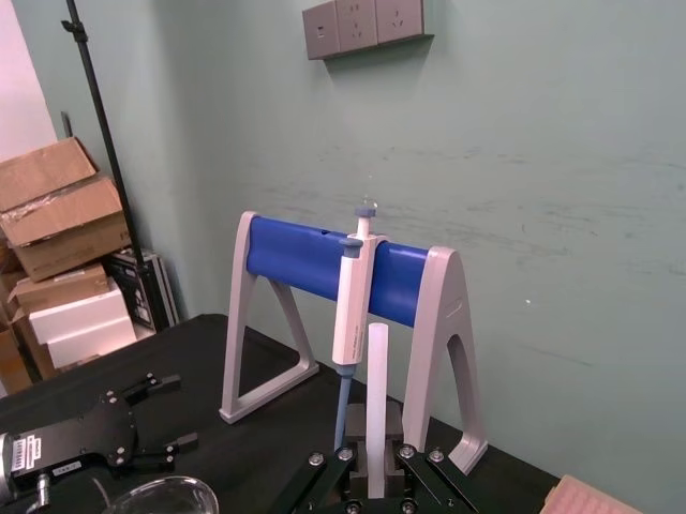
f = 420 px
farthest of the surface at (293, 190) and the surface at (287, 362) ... surface at (293, 190)
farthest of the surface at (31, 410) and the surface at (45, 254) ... surface at (45, 254)
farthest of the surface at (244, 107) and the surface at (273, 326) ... surface at (273, 326)
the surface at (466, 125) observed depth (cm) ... 68.2
